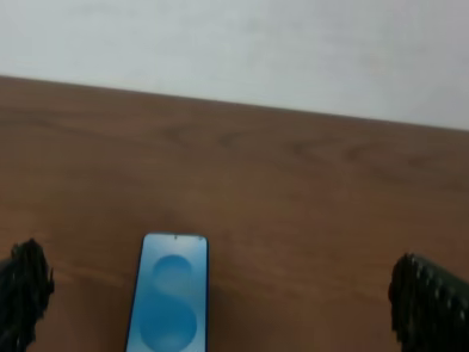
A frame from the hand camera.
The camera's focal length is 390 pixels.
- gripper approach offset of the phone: 191mm
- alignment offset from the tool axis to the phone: left by 51mm and down by 249mm
